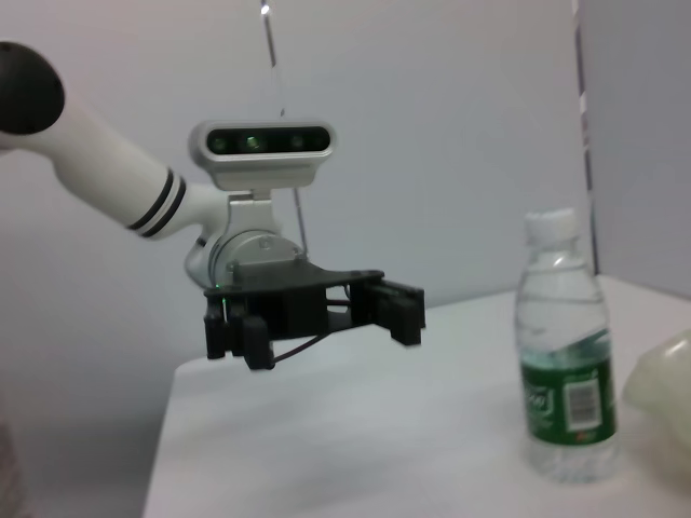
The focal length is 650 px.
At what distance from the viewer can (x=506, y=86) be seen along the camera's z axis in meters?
0.87

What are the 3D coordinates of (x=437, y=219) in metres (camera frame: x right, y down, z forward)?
(0.117, -0.057, 0.895)

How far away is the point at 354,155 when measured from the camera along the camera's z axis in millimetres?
863

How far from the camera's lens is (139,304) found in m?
0.84

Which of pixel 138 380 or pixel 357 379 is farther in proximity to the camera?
pixel 138 380

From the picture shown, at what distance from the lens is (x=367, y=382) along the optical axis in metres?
0.67

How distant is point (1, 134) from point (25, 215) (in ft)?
1.44

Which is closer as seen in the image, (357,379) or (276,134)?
(276,134)

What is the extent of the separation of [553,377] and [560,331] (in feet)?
0.10

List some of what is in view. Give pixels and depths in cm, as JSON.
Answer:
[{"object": "desk", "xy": [335, 416], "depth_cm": 60.5}]

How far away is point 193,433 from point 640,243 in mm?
583

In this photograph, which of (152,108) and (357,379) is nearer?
(357,379)

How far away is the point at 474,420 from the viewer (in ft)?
1.82

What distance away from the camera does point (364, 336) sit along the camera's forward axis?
0.83m

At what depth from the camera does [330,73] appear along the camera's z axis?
838mm

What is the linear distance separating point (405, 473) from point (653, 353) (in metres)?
0.20

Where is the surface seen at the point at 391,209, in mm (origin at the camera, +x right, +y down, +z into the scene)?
(52, -69, 884)

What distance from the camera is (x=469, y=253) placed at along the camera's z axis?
2.987 feet
